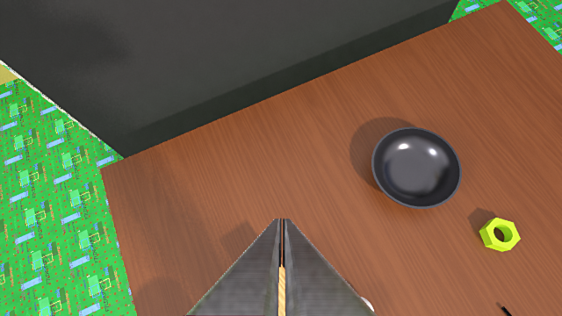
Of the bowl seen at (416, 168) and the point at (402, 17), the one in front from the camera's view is the bowl seen at (416, 168).
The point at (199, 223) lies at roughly 0.515 m from the camera.
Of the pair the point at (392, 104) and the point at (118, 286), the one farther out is the point at (118, 286).
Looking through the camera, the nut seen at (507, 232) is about 0.475 m away.
